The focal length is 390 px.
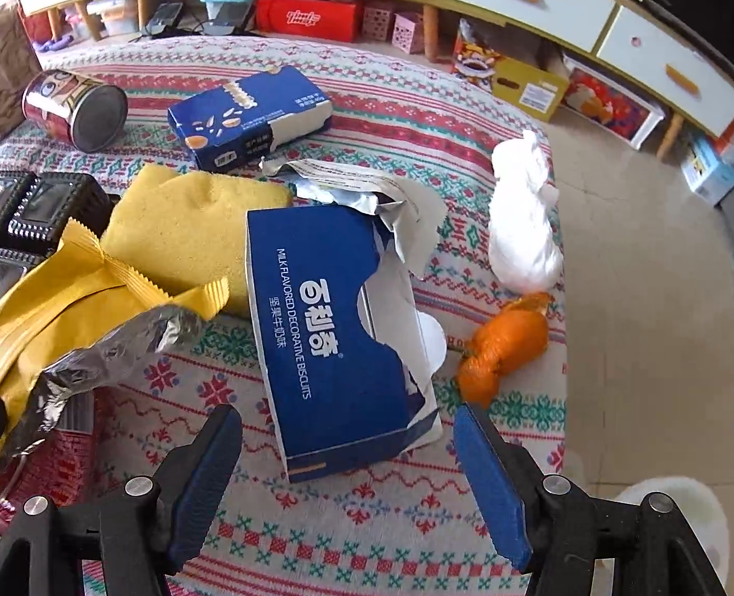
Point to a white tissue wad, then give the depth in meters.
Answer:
(526, 236), 0.185 meters

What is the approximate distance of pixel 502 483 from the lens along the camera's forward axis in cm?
6.4

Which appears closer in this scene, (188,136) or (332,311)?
(332,311)

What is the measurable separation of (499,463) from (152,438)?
0.15 metres

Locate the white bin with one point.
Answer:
(703, 514)

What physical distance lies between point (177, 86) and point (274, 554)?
332 millimetres

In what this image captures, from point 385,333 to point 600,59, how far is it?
40.31 inches

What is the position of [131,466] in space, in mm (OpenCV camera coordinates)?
(-106, 76, 139)

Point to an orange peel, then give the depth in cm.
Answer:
(505,349), 16.5 cm

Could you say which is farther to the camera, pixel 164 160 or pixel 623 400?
pixel 623 400

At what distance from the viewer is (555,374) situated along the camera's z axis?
18.3 centimetres

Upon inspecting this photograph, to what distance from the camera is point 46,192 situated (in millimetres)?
160

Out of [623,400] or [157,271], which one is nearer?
[157,271]

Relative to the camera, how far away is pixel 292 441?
0.13 m

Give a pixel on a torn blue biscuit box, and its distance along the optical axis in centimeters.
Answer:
(334, 339), 14.2 centimeters

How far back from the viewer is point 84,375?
0.11m

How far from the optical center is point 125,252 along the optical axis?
156 mm

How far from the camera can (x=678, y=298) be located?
645 millimetres

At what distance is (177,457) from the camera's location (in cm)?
7.0

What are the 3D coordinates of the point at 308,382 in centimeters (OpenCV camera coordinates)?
(-2.1, 3.0, 13.5)

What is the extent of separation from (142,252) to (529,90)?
925 mm
